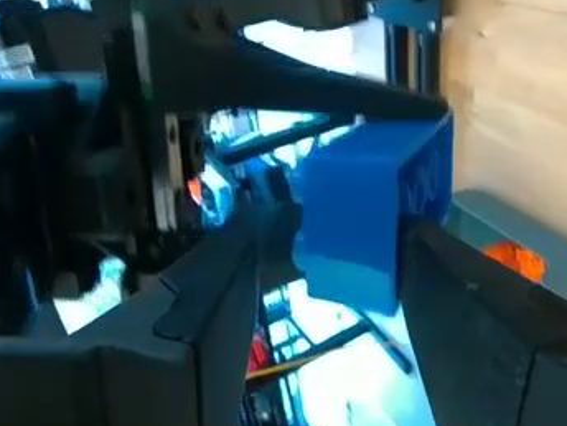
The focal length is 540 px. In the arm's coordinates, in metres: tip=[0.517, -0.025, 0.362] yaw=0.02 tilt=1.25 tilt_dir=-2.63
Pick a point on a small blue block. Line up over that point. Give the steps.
Small blue block: pixel (378, 174)
Going straight down, the gripper lands at: (343, 233)
Offset right in the picture ≈ -0.005 m, after correcting for the viewing angle (in raw pixels, the point is right of the landing spot)
Offset up in the picture ≈ 0.010 m
Picture right, in the arm's axes = (cos(yaw), sin(yaw)) = (cos(0.02), sin(0.02)) = (1.000, 0.020)
Picture up, in the arm's axes = (-sin(yaw), cos(yaw)) = (-0.020, 1.000)
Move = offset right * picture right + offset up * picture up = -0.005 * (1.000, 0.020) + 0.010 * (-0.020, 1.000) = (-0.005, 0.010) m
New position = tip + move = (0.517, -0.025) + (-0.005, 0.010) = (0.512, -0.015) m
Distance to move = sqrt((-0.005)^2 + 0.010^2) = 0.011 m
Lined up before moving (within 0.02 m)? 0.011 < 0.02, so yes
